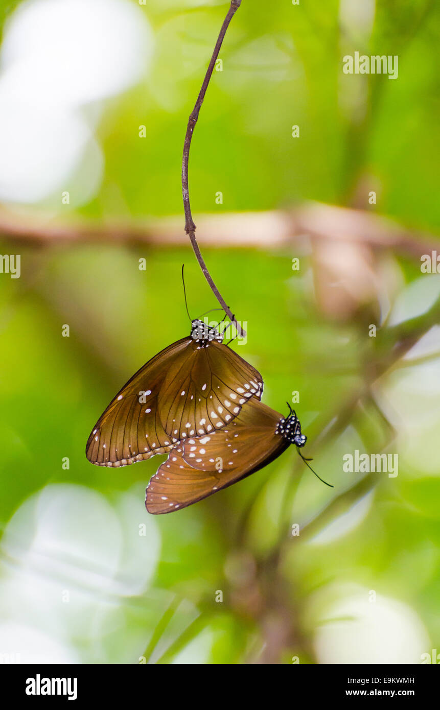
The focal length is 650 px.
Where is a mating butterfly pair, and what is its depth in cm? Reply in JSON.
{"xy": [192, 422], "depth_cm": 17.6}
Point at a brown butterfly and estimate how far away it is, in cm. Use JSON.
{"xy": [223, 456], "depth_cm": 18.5}
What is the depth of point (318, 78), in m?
0.21
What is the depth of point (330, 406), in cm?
21.2
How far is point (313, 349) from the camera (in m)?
0.21
